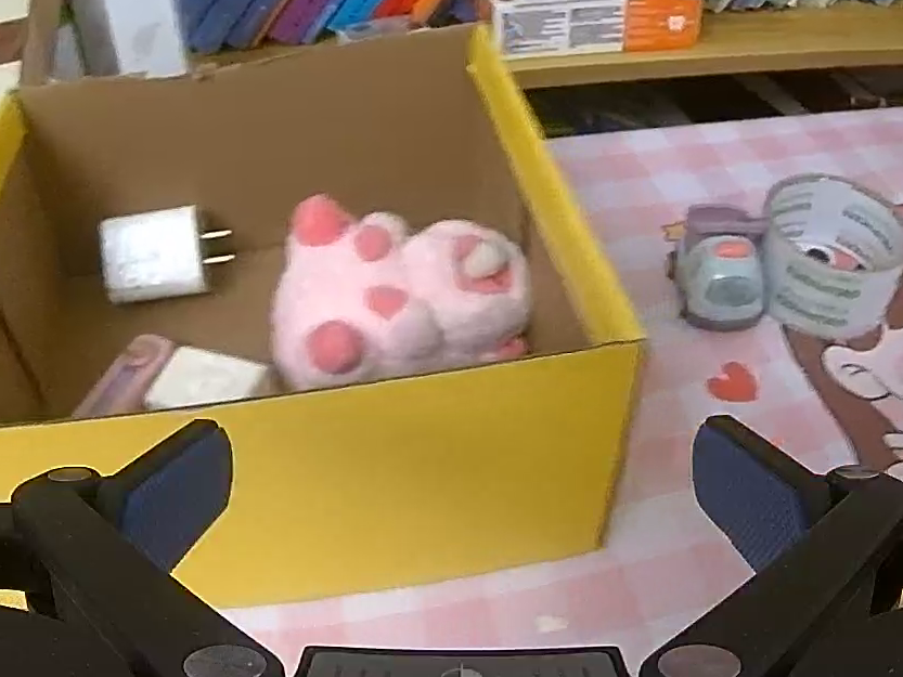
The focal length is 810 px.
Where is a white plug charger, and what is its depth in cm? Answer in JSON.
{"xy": [152, 252], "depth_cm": 37.9}
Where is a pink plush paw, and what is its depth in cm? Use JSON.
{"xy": [399, 299], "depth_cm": 30.8}
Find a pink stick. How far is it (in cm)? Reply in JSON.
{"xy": [123, 369], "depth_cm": 34.0}
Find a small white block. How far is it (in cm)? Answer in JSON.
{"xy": [204, 380], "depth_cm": 28.9}
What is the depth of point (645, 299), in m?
0.40
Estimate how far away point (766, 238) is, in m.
0.38
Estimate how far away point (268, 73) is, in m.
0.37
